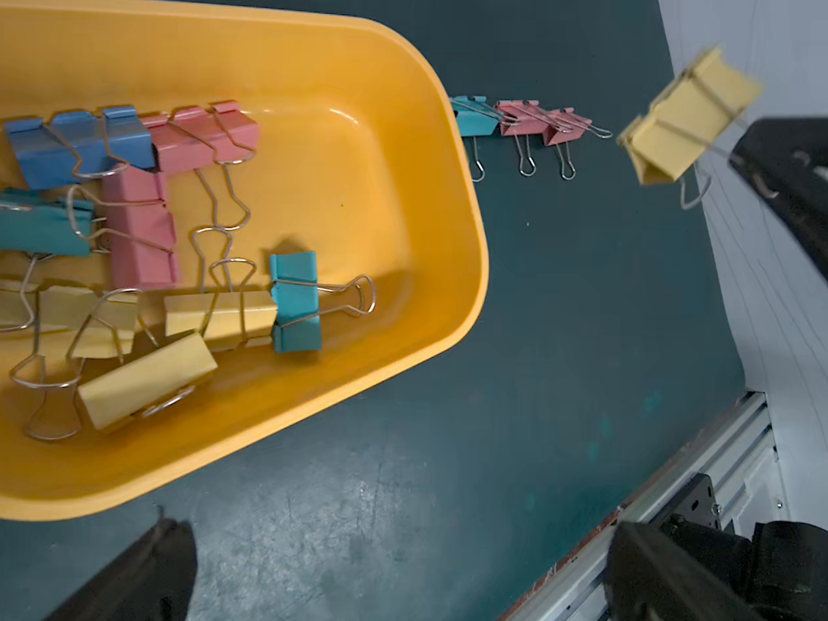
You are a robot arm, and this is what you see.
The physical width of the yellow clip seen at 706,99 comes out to three centimetres.
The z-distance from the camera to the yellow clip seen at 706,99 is eighteen centimetres.
